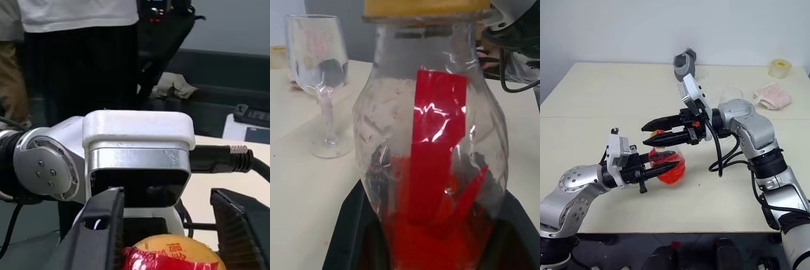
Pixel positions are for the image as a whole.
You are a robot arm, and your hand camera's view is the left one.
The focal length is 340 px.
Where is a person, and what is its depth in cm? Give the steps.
Pixel: (77, 9)
Opposite edges: (26, 41), (136, 41)
Span in the image = 136 - 26 = 110 px
True span: about 30.2 cm
Depth = focal length * true span / span in the image = 340 * 30.2 / 110 = 93.3 cm
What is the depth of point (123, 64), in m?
0.944
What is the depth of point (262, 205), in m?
0.085
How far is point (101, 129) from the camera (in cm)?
13.3
